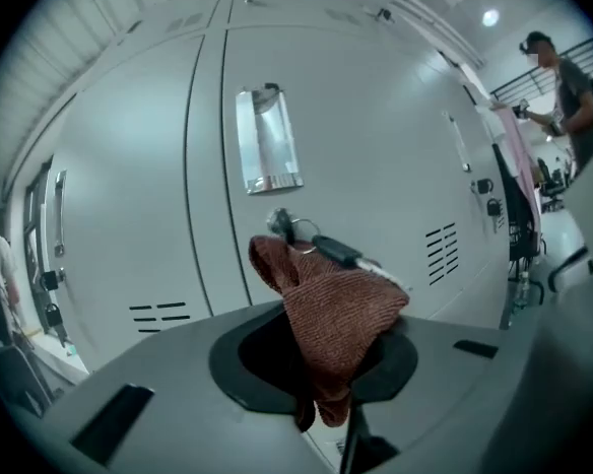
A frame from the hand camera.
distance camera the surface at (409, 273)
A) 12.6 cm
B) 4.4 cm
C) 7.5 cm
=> A
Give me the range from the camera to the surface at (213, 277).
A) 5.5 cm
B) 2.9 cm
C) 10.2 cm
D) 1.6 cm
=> C
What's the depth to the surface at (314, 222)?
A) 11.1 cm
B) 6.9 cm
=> A
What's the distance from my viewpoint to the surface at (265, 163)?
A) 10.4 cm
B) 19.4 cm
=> A
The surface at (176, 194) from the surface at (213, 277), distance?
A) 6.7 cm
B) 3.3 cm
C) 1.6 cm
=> A
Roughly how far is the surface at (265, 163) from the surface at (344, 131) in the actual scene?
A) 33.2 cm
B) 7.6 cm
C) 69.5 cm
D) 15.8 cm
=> B
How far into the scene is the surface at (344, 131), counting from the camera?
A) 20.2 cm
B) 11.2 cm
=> B
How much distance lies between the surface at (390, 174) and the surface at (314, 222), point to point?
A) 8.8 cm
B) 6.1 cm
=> A
